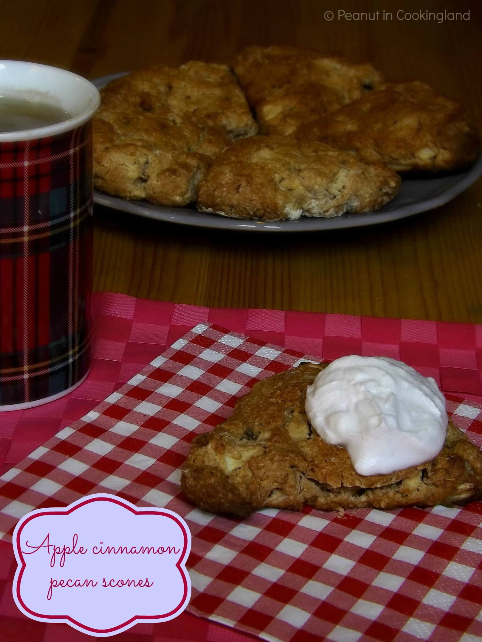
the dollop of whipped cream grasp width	5.0 centimeters
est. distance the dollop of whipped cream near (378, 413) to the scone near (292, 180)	20.8 centimeters
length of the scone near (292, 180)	9.5 centimeters
